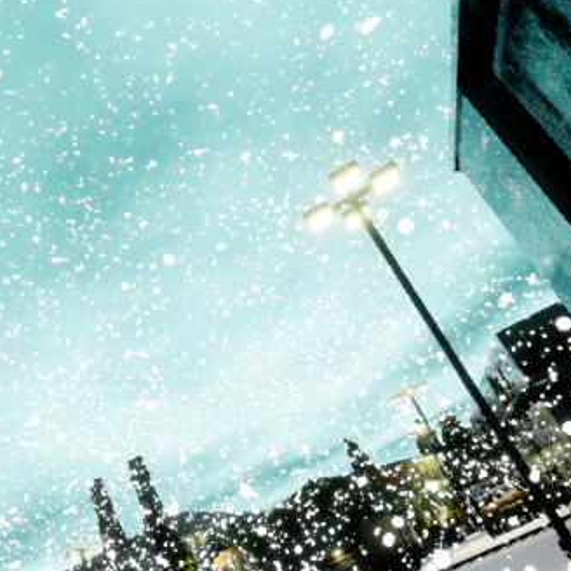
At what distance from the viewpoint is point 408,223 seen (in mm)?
5443

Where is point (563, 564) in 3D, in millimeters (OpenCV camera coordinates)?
(8319, 8573, 16819)

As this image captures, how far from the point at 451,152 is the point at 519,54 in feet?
3.79

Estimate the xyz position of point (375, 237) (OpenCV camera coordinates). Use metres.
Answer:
(2.01, -1.00, 13.56)

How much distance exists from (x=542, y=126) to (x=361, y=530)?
125ft

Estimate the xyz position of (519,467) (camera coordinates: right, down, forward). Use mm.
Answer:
(4486, 3618, 10948)

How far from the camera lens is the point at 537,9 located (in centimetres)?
329

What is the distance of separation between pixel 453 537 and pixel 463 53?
143ft

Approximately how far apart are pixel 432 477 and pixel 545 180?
52.8 metres

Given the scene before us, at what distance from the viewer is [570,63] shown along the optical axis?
10.7 ft

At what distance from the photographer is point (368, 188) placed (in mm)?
14110

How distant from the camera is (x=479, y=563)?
2618cm

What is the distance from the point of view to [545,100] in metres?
3.65

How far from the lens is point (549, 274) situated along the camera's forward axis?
14.1 feet

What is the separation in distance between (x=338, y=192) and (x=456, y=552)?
29148mm

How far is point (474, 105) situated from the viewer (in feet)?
13.4

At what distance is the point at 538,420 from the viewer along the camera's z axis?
39683 millimetres
